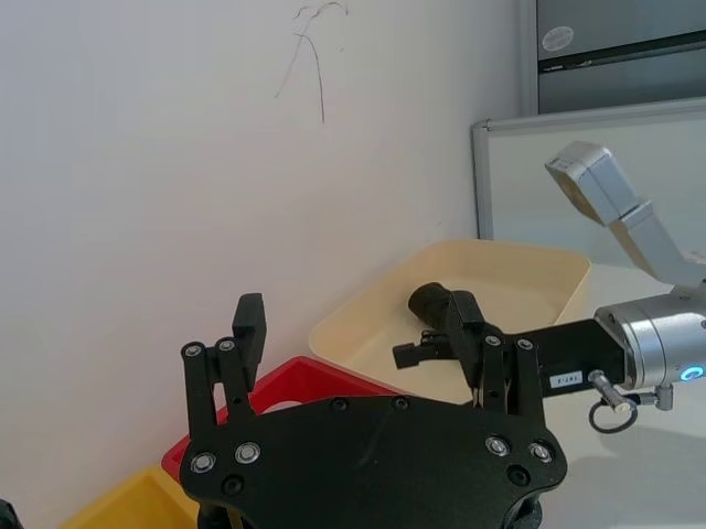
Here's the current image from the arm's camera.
Operator: Is the spot at pixel x=332, y=229 less than 50cm from the camera?
1. No
2. Yes
Robot: 1. No
Operator: depth from camera for the spot at pixel x=371, y=333
1. 66.3cm
2. 42.4cm
3. 103.6cm
Robot: 1. 66.3cm
Operator: What's the depth to the spot at pixel x=492, y=250?
1. 121.5cm
2. 47.8cm
3. 193.7cm
4. 76.2cm
Robot: 4. 76.2cm
Operator: Is the distance from the camera to the spot at pixel x=537, y=157 greater than the distance to the spot at pixel x=287, y=261?
1. No
2. Yes
Robot: 2. Yes
Operator: what is distance between the spot at pixel x=287, y=261 and the spot at pixel x=537, y=157
1. 57.2cm
2. 26.9cm
3. 12.6cm
4. 5.9cm
Robot: 1. 57.2cm
Operator: Is the spot at pixel x=482, y=61 farther from the camera than the spot at pixel x=290, y=75, or is it the other way around?
1. the spot at pixel x=290, y=75
2. the spot at pixel x=482, y=61
Robot: 2. the spot at pixel x=482, y=61
Operator: Using depth, how far is the spot at pixel x=332, y=229 from the spot at pixel x=492, y=250?
1. 118.3cm
2. 234.6cm
3. 30.1cm
4. 59.7cm
Robot: 3. 30.1cm
